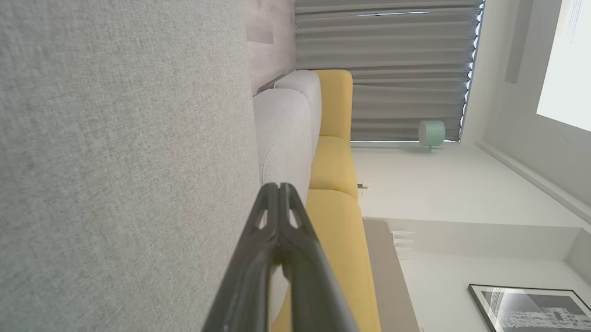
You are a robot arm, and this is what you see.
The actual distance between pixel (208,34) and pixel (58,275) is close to 9 inches.
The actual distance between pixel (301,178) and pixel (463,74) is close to 128 inches.
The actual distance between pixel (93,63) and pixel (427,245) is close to 91 inches.
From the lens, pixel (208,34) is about 10 inches away.
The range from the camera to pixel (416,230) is 81 inches.
